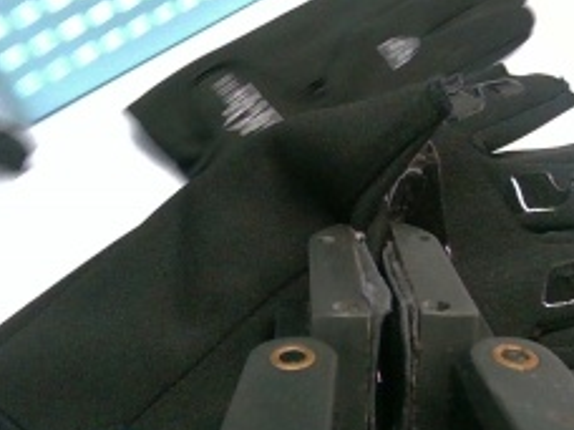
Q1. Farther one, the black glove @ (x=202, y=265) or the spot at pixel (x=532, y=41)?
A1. The spot at pixel (x=532, y=41).

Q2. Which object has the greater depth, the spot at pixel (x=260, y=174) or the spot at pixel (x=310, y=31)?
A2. The spot at pixel (x=310, y=31).

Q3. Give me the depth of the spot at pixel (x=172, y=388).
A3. Approximately 11.4 centimetres.

